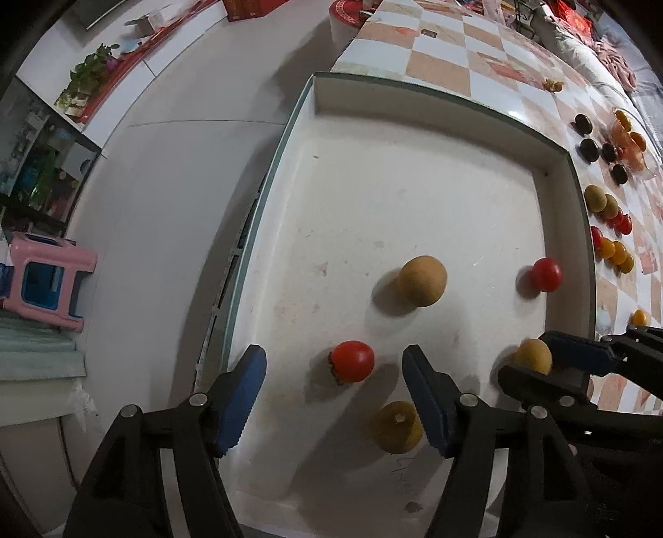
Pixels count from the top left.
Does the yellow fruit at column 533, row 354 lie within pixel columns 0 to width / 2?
No
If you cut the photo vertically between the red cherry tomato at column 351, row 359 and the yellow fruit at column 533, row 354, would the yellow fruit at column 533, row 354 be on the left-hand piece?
No
